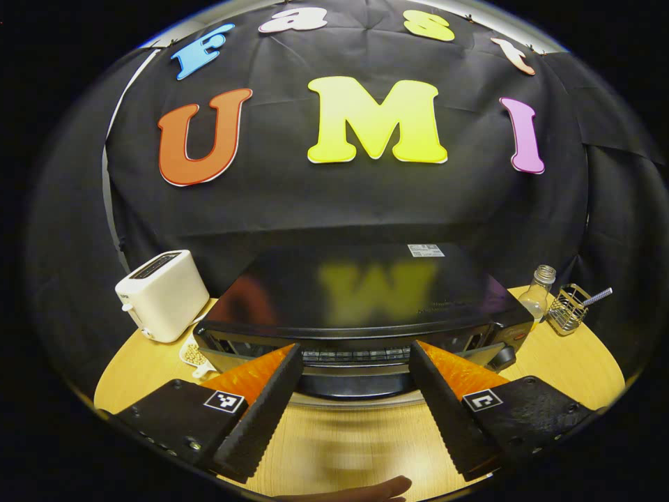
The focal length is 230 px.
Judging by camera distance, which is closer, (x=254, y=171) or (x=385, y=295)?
(x=385, y=295)

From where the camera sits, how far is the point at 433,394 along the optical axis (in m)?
0.082

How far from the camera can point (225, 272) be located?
1.884ft

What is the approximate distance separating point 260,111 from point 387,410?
0.730 metres

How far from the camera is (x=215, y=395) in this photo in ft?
0.215

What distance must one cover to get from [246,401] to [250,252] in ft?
1.700

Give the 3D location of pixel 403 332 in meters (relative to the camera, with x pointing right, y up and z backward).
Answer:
(0.054, -0.073, -0.159)

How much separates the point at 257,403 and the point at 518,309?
0.231 meters

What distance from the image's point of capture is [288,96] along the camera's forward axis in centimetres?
41.8

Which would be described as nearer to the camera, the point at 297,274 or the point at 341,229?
the point at 297,274

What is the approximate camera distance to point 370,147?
1.529 feet

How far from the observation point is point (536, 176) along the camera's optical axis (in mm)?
434

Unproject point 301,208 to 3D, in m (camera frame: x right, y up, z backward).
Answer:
(-0.079, 0.113, -0.516)

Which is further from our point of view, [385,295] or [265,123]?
[265,123]

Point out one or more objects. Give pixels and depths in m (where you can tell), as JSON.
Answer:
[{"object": "black electric oven", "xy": [360, 293], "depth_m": 0.220}, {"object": "white toaster", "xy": [162, 295]}, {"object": "glass bottle", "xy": [533, 296]}, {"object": "wire basket", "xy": [569, 310]}]

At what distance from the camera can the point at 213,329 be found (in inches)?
6.76

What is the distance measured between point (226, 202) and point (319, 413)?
0.546 meters

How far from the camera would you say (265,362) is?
0.376 feet
